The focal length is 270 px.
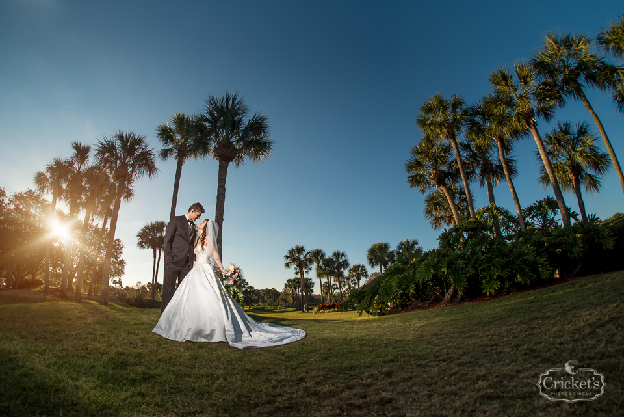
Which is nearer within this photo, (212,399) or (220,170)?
(212,399)

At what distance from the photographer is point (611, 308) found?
4191 millimetres

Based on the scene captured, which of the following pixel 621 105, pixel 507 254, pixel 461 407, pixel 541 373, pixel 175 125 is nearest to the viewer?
pixel 461 407

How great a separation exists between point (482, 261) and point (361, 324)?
179 inches

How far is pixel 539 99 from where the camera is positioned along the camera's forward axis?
1331 cm

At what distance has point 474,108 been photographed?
1659 centimetres

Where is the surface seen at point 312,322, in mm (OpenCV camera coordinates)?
(12, 4331, 10359)

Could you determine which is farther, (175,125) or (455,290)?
(175,125)

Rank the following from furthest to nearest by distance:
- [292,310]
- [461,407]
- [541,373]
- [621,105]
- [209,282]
1. [292,310]
2. [621,105]
3. [209,282]
4. [541,373]
5. [461,407]

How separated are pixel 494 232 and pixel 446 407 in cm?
1243

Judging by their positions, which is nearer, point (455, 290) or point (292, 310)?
point (455, 290)

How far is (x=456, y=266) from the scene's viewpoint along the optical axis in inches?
371

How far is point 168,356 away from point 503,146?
18968 millimetres

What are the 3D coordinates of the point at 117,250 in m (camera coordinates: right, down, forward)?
(-24.88, 5.32, 34.97)

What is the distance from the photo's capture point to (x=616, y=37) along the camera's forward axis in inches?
496

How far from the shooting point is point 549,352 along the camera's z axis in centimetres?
321

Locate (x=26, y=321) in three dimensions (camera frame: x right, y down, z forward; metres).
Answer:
(-4.95, 1.95, 4.75)

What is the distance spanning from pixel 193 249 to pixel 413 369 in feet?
16.0

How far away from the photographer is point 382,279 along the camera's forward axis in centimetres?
1181

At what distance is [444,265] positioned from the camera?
377 inches

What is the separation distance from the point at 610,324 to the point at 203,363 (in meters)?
5.45

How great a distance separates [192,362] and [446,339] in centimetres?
412

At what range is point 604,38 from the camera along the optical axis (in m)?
13.2
